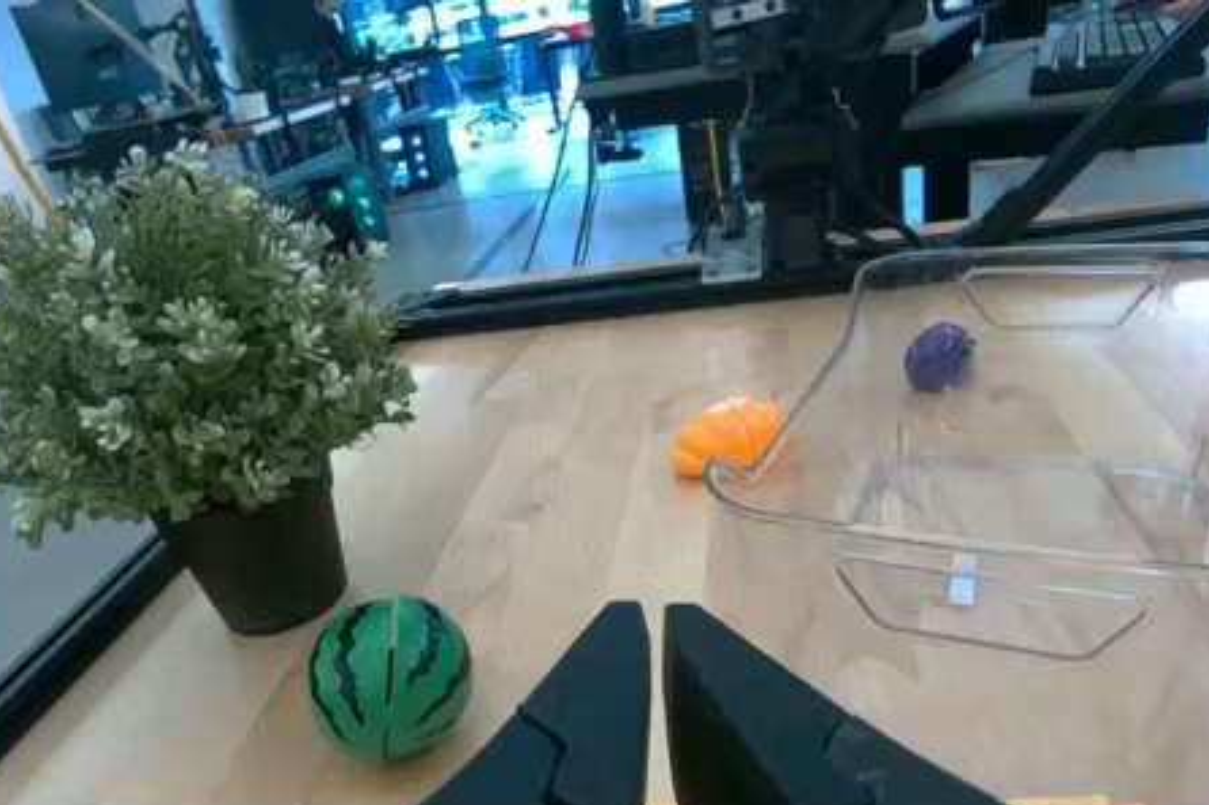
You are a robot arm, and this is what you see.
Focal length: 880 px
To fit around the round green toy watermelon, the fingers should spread 2.3 inches.
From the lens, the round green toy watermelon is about 12.3 inches away.
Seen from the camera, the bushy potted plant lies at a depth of 12.8 inches.
